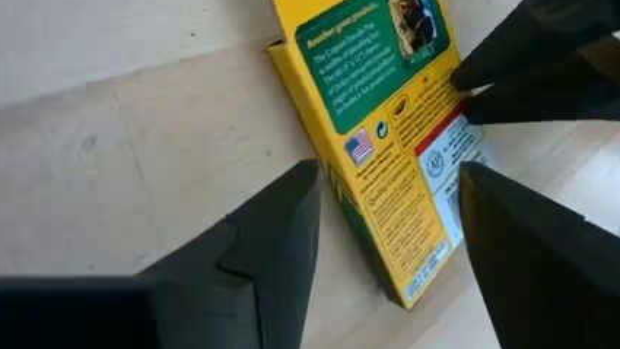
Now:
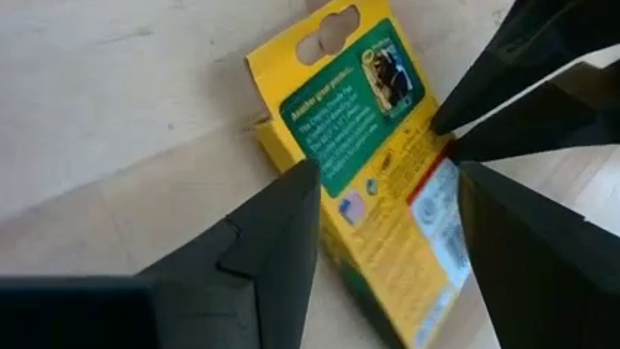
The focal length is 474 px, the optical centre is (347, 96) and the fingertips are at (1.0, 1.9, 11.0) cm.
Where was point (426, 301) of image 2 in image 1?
[422, 253]
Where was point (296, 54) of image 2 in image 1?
out of view
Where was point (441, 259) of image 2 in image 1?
[442, 213]
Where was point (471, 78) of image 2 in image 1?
[499, 36]
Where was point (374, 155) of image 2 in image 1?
[388, 98]
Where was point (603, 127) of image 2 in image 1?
out of view
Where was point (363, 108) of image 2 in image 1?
[384, 48]
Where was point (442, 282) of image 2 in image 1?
[440, 237]
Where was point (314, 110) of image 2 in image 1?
[331, 41]
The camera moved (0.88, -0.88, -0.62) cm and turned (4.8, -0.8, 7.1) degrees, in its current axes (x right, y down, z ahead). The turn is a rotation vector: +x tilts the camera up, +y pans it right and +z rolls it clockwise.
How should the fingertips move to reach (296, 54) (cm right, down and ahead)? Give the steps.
Same point in image 1: out of view, so can't triangulate
Depth ≈ 14.0 cm
Right of the camera = (x - centre x) · depth / focal length = (296 - 347) · 14.0 / 474 = -1.5 cm
Down from the camera = (y - centre y) · depth / focal length = (54 - 96) · 14.0 / 474 = -1.2 cm
From the fingertips = (right, down, depth) - fingertips = (-1.5, -1.2, 14.0) - (1.0, 1.9, 11.0) = (-2.5, -3.1, 3.0) cm
Would the fingertips close on that exact spot? no
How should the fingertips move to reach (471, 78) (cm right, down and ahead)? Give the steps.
Same point in image 1: (499, 36)
Lens distortion: small
Without the rotation = (499, 36) rotated by (-4.8, 0.8, -7.1) degrees = (499, 57)
Shift in x = 499 - 471 = 28 px
Pixels from centre = 499 - 347 = 152 px
Depth = (focal length · move right - pixels from centre · move ahead) / shift = (474 · 0.88 - 152 · (-0.62)) / 28 = (417.12 - (-94.24)) / 28 = 511.36 / 28 = 18.3 cm
Right of the camera = (x - centre x) · depth / focal length = (471 - 347) · 18.3 / 474 = 4.8 cm
Down from the camera = (y - centre y) · depth / focal length = (78 - 96) · 18.3 / 474 = -0.7 cm
From the fingertips = (right, down, depth) - fingertips = (4.8, -0.7, 18.3) - (1.0, 1.9, 11.0) = (3.8, -2.6, 7.3) cm
Would the fingertips close on that exact spot? no
